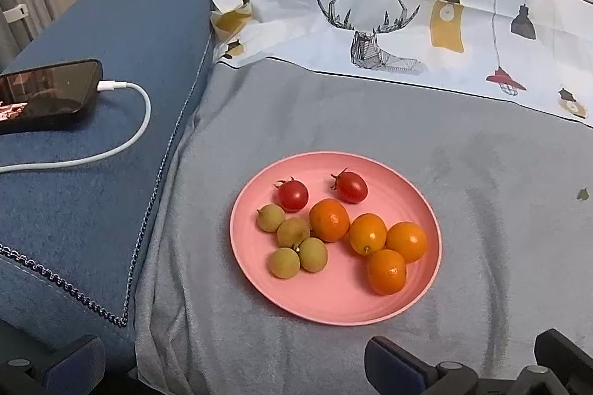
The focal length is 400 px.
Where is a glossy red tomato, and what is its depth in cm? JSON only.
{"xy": [350, 187], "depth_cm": 38.7}
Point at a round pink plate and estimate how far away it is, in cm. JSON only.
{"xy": [333, 296], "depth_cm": 34.1}
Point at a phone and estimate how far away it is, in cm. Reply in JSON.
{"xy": [52, 95], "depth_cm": 27.5}
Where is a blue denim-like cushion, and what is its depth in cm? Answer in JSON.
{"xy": [79, 224], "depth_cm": 26.1}
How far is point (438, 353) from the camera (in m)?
0.302
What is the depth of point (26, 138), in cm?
26.4
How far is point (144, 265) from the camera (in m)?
0.350
